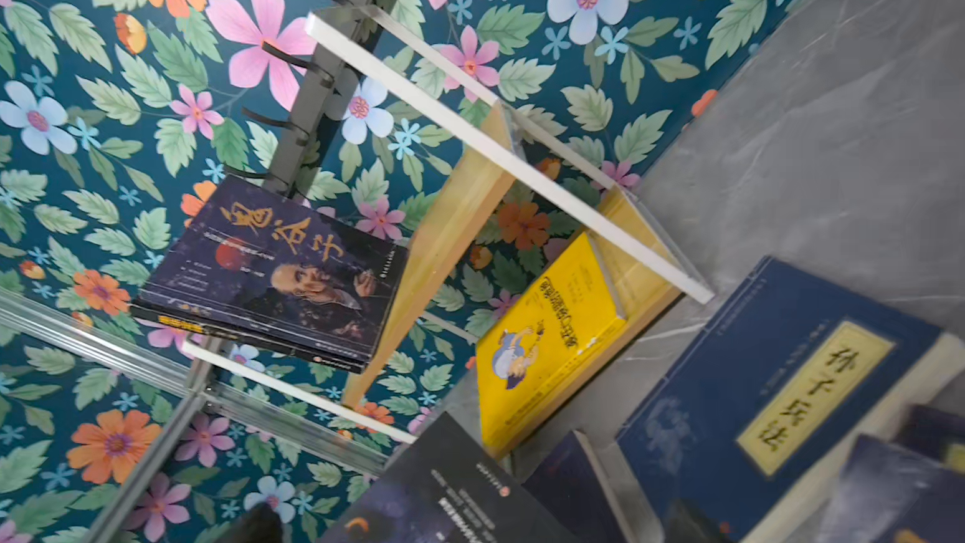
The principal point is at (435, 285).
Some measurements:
Q1. From the spot where the gripper fingertips meet, where is the navy book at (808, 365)? I want three numbers in cm, along the camera axes x right, y down, z forward.
A1. (20.4, -0.3, 15.7)

